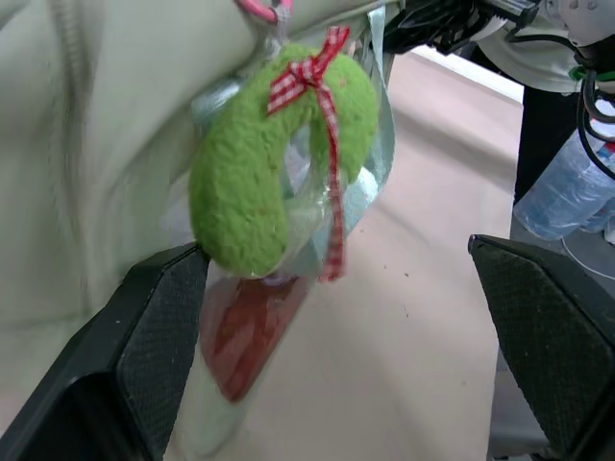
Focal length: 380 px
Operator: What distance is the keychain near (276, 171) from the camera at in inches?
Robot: 3.8 inches
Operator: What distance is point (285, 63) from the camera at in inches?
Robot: 3.7 inches
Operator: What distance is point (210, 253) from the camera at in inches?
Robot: 3.7 inches
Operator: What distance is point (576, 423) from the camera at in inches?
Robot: 2.5 inches
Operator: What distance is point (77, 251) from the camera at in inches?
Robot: 3.4 inches
